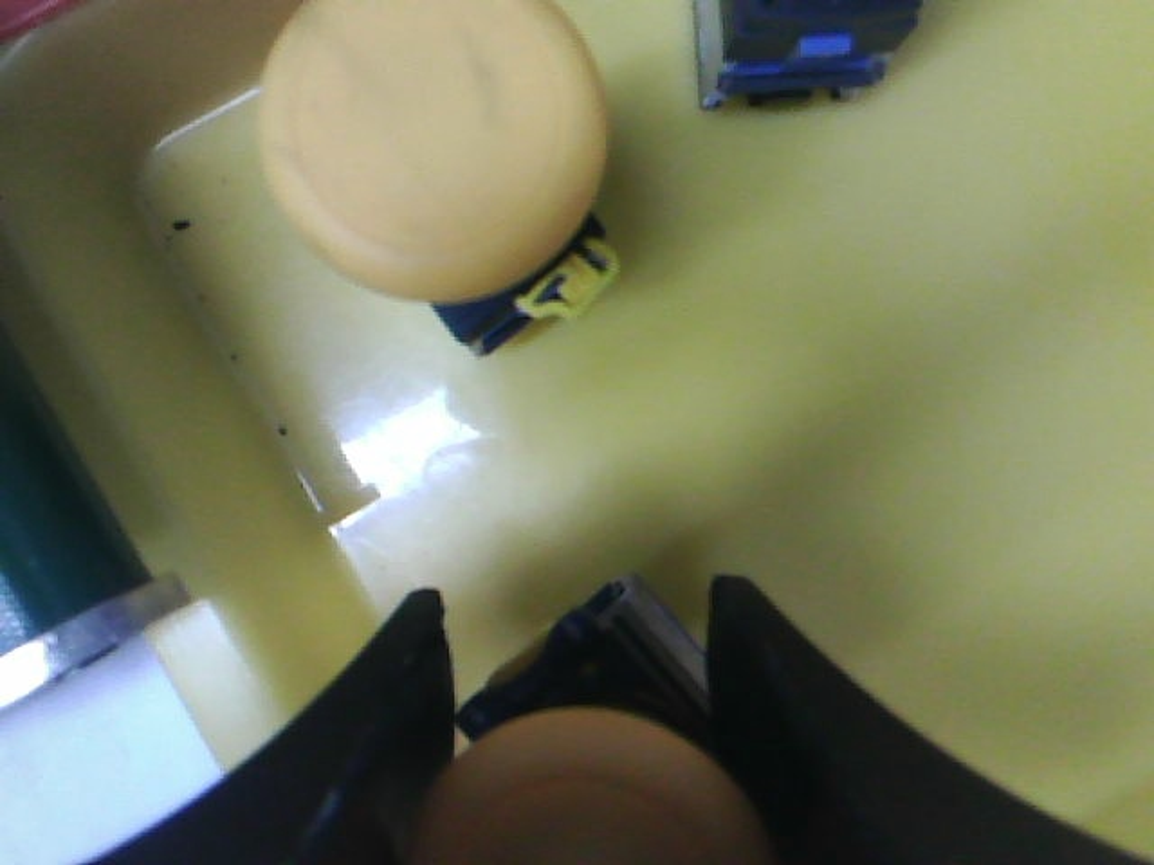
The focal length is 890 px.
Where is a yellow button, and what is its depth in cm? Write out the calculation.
Position in the image: (435, 130)
Edges: (262, 151), (604, 151)
Size in pixels = 604 − 262 = 342 px
True size ≈ 3.7 cm
Depth = focal length × true size ÷ size in pixels = 890 × 3.7 ÷ 342 = 9.6 cm
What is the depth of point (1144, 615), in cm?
17.4
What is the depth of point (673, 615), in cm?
17.2
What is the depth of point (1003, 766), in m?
0.17
